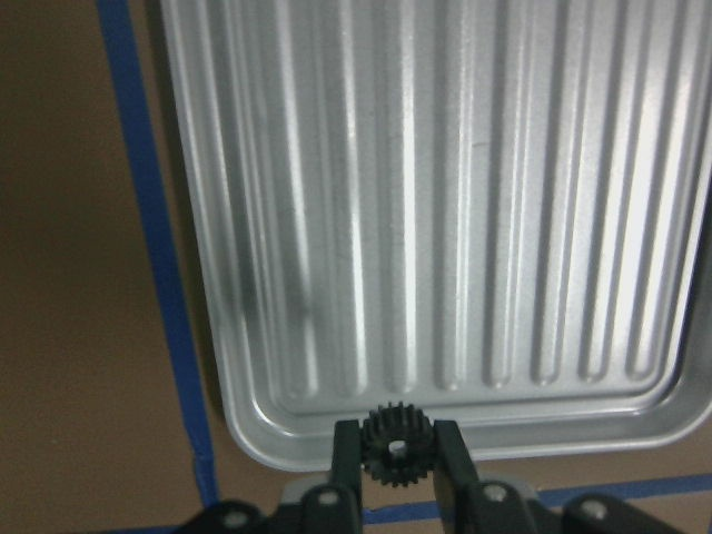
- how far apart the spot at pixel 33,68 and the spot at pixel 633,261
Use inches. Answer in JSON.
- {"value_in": 8.9}
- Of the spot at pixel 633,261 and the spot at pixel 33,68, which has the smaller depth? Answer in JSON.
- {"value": "spot at pixel 33,68"}
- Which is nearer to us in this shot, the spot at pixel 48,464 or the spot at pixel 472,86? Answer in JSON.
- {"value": "spot at pixel 472,86"}
